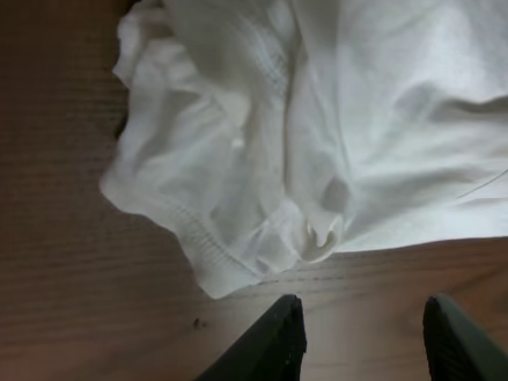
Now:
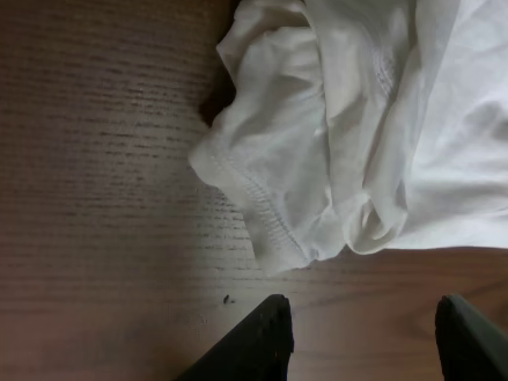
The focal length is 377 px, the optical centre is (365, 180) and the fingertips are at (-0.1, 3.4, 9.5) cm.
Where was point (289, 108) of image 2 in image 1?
[184, 123]
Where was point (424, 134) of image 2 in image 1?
[347, 129]
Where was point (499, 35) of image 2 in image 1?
[406, 9]
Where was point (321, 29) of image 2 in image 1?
[186, 37]
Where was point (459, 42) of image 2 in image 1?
[362, 24]
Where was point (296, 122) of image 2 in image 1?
[200, 136]
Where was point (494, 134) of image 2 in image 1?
[432, 117]
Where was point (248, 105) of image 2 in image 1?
[144, 127]
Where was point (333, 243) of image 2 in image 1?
[284, 254]
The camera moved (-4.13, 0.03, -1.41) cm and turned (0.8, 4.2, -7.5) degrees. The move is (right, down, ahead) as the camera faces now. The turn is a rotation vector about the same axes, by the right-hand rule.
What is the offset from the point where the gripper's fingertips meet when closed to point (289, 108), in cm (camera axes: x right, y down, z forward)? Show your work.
In image 1: (184, 123)
Lens distortion: small
With the camera's turn undone = (184, 123) rotated by (-0.8, -4.2, 7.5) degrees = (158, 100)
Disparity in x = 158 − 289 = -131 px
Pixels from centre = 158 − 365 = -207 px
Depth = (focal length × move right − pixels from centre × move ahead) ÷ disparity = (377 × (-4.13) − (-207) × (-1.41)) ÷ (-131) = (-1557.01 − 291.87) ÷ (-131) = -1848.88 ÷ (-131) = 14.1 cm
Right of the camera = (x − centre x) × depth ÷ focal length = (289 − 365) × 14.1 ÷ 377 = -2.8 cm
Down from the camera = (y − centre y) × depth ÷ focal length = (108 − 180) × 14.1 ÷ 377 = -2.7 cm
From the fingertips = (right, down, depth) − fingertips = (-2.8, -2.7, 14.1) − (-0.1, 3.4, 9.5) = (-2.7, -6.1, 4.6) cm
If I closed now, would that point be between the fingertips? no
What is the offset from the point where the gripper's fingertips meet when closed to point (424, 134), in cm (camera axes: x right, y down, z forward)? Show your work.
In image 1: (347, 129)
Lens distortion: small
With the camera's turn undone = (347, 129) rotated by (-0.8, -4.2, 7.5) degrees = (326, 130)
Disparity in x = 326 − 424 = -98 px
Pixels from centre = 326 − 365 = -39 px
Depth = (focal length × move right − pixels from centre × move ahead) ÷ disparity = (377 × (-4.13) − (-39) × (-1.41)) ÷ (-98) = (-1557.01 − 54.99) ÷ (-98) = -1612 ÷ (-98) = 16.4 cm
Right of the camera = (x − centre x) × depth ÷ focal length = (424 − 365) × 16.4 ÷ 377 = 2.6 cm
Down from the camera = (y − centre y) × depth ÷ focal length = (134 − 180) × 16.4 ÷ 377 = -2.0 cm
From the fingertips = (right, down, depth) − fingertips = (2.6, -2.0, 16.4) − (-0.1, 3.4, 9.5) = (2.7, -5.4, 6.9) cm
If I closed now, would that point be between the fingertips? no
